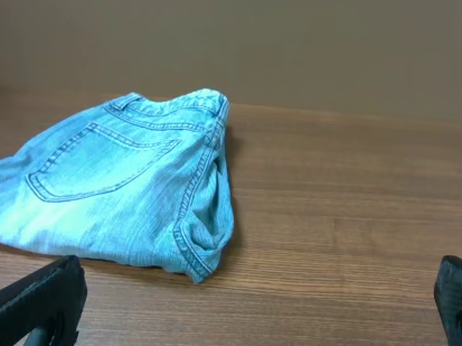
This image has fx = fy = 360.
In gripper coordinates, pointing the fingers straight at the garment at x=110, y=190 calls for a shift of 13.7 centimetres left and 10.7 centimetres down.
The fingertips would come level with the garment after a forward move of 20.3 centimetres.
